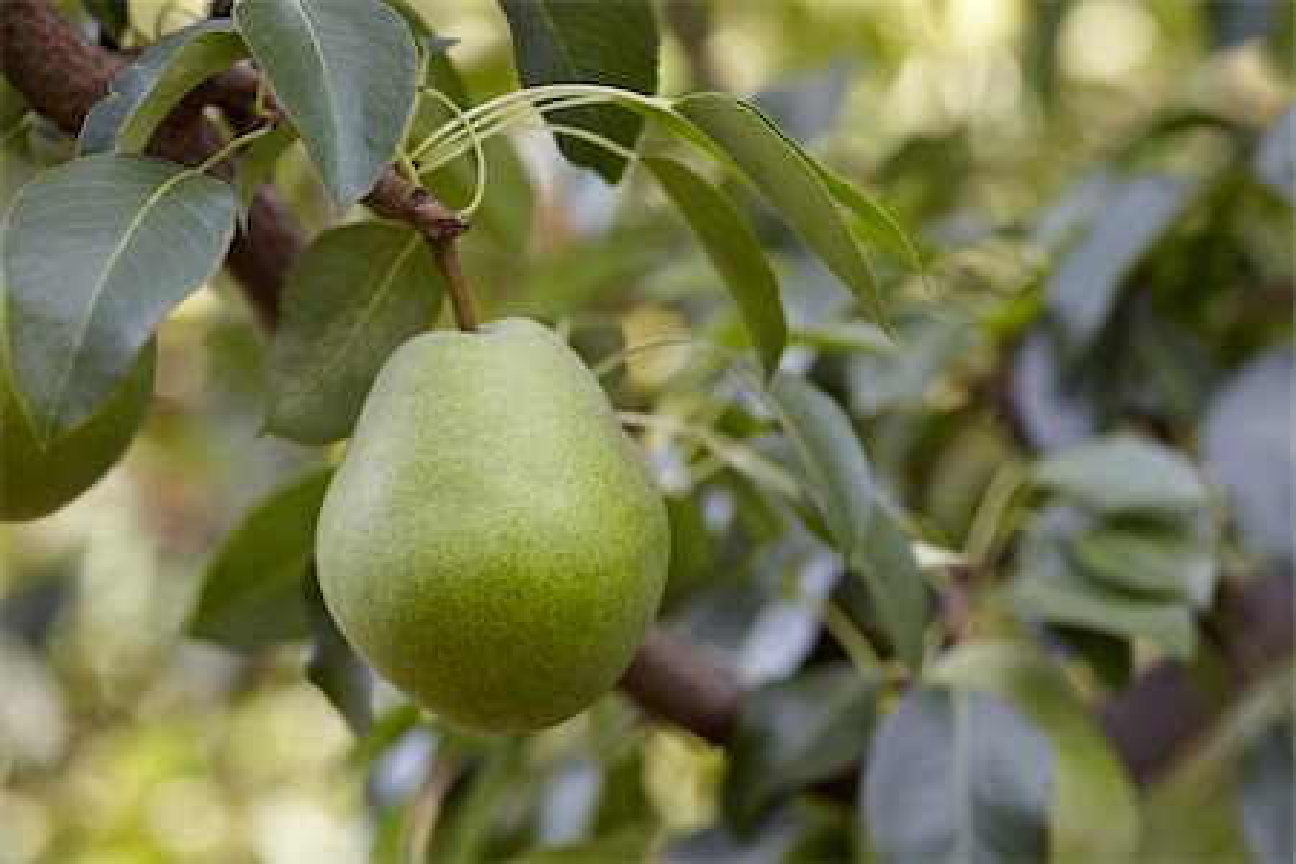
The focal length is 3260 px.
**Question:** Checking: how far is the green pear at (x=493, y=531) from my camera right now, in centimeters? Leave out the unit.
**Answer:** 66

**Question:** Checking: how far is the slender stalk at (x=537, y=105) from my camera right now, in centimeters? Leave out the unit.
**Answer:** 75

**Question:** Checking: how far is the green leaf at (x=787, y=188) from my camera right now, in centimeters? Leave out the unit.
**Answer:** 69

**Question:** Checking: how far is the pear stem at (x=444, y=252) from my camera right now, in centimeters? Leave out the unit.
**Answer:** 70

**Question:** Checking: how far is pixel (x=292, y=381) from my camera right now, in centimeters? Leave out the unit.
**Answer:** 76

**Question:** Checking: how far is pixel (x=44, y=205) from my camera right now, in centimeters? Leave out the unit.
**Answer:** 63

